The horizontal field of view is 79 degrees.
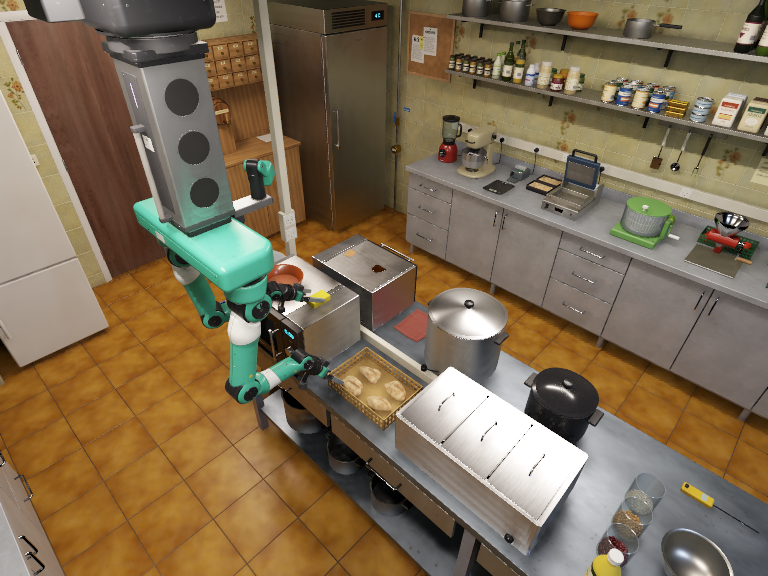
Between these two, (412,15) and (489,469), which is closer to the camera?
(489,469)

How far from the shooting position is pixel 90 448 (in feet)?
9.081

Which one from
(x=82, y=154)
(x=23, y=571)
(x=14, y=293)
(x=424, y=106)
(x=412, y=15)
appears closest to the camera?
(x=23, y=571)

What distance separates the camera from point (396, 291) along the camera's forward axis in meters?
2.300

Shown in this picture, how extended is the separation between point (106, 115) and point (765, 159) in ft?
14.737

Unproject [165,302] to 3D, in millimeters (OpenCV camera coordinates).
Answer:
(-1819, 121, 3867)

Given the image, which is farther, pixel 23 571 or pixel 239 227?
pixel 23 571

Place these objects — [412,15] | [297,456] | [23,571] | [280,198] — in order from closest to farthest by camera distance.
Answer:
[23,571] → [280,198] → [297,456] → [412,15]

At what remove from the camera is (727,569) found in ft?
4.573

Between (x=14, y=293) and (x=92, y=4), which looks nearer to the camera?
(x=92, y=4)

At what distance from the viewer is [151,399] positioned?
3.065m

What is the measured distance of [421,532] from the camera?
7.255 ft

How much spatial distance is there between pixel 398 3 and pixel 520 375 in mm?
3510

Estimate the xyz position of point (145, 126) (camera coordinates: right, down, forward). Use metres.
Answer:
(-0.564, -0.382, 1.099)

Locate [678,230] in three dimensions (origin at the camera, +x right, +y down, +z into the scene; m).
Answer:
(1.993, -0.389, 3.143)

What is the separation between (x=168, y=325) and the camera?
3.642m

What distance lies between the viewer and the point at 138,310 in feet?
12.402

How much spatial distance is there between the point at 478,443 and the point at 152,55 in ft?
4.683

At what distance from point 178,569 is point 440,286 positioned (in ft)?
9.014

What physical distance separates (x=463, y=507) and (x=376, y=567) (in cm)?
94.3

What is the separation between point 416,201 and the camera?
409.4cm

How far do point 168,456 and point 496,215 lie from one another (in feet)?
9.063

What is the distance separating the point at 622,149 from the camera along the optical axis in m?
3.301
